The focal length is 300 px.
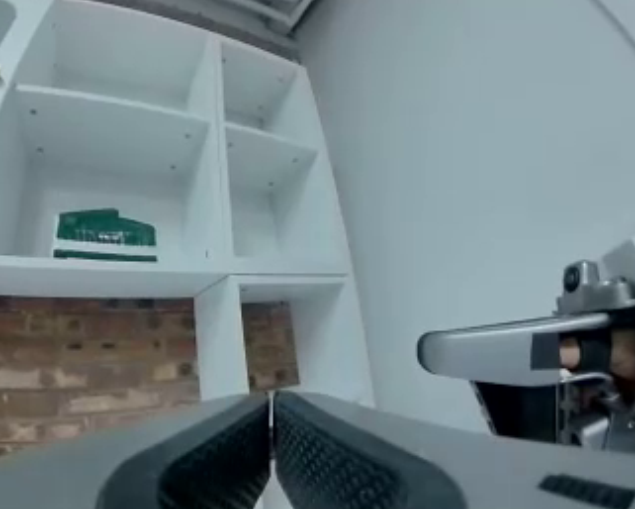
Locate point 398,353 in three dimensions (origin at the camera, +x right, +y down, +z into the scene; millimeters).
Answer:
(265, 317, 939)

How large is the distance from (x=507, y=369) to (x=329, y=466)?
10.9 cm

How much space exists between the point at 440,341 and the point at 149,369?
677 millimetres

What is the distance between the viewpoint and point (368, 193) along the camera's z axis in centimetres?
105.9

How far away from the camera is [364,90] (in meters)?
1.07

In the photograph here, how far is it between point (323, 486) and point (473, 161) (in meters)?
0.88

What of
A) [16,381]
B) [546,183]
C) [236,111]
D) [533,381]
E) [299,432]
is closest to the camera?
[299,432]

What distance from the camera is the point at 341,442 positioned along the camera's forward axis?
0.249ft

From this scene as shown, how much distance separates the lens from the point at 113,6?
476mm

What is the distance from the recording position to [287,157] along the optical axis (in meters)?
0.73

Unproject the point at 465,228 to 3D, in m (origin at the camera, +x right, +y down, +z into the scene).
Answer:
(0.408, -0.069, 0.794)

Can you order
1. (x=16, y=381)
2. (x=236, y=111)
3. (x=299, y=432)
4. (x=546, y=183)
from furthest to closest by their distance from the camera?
(x=236, y=111)
(x=546, y=183)
(x=16, y=381)
(x=299, y=432)

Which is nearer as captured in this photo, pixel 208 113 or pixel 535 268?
pixel 208 113

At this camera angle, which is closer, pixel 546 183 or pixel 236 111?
pixel 546 183

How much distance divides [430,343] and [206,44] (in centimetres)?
84.4

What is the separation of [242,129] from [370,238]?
607 millimetres

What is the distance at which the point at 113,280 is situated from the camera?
16.48 inches

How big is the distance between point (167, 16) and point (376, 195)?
115.6 cm

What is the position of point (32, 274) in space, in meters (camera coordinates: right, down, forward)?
(-0.413, 0.032, 0.321)

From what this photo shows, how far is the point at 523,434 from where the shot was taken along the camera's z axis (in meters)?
0.16

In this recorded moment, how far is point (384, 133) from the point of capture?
100.6 cm

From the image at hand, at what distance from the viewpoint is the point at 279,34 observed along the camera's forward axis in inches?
54.68

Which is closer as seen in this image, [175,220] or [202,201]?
[202,201]
